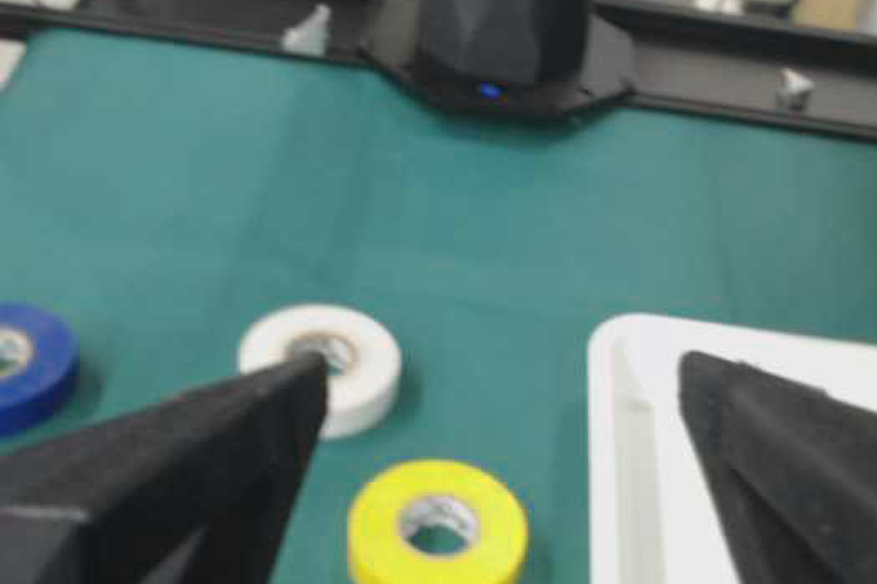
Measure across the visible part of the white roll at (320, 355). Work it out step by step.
Real size ≈ 7.5 cm
Endpoints: (270, 314), (388, 410)
Apparent size = √((388 − 270)² + (410 − 314)²) = 152 px
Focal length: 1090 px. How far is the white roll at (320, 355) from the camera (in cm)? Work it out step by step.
Distance = focal length × real size ÷ apparent size = 1090 × 7.5 ÷ 152 = 53.8 cm
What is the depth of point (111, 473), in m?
0.100
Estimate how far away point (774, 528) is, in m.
0.128
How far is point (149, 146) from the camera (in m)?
0.662
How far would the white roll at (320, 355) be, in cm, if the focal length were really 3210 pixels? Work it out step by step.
Distance = focal length × real size ÷ apparent size = 3210 × 7.5 ÷ 152 = 158.4 cm
